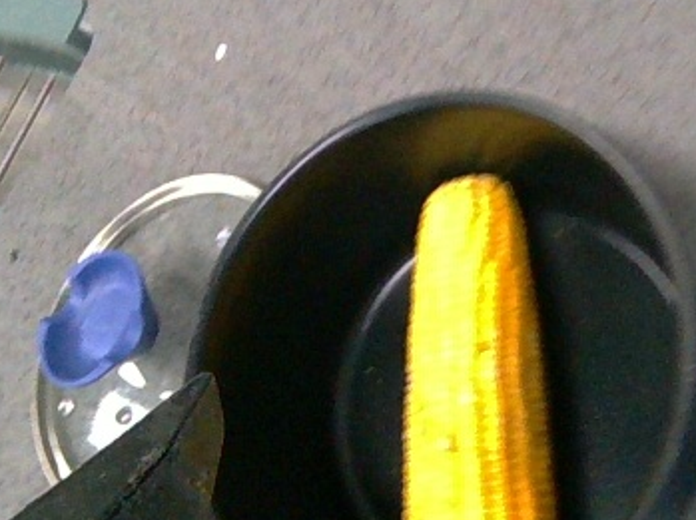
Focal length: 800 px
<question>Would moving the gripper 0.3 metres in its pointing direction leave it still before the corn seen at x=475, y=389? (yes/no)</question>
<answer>no</answer>
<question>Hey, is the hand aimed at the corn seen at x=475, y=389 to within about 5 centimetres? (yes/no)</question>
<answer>no</answer>
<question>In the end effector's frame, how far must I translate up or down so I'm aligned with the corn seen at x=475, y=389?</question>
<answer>down: 0.111 metres</answer>
